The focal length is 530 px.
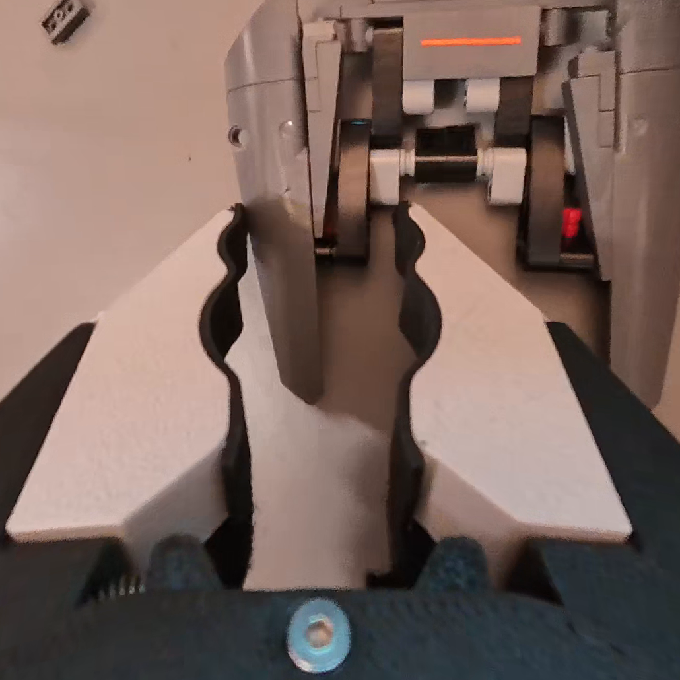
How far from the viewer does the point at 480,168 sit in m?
0.134

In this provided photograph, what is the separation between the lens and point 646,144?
119mm

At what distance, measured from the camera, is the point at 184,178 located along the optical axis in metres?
0.160

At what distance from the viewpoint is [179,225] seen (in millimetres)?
164

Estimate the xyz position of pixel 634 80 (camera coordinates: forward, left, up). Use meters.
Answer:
(0.115, -0.066, 0.060)

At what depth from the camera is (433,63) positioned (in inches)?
4.84

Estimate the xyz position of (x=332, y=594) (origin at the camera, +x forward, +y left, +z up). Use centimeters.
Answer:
(5.7, 0.1, -2.4)

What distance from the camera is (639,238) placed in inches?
4.93

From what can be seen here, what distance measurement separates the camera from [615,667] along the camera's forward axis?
53 millimetres

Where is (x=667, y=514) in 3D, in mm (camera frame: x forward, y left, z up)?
(68, -38, -19)

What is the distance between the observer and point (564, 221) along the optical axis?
0.443ft

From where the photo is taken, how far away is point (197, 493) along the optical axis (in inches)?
2.79
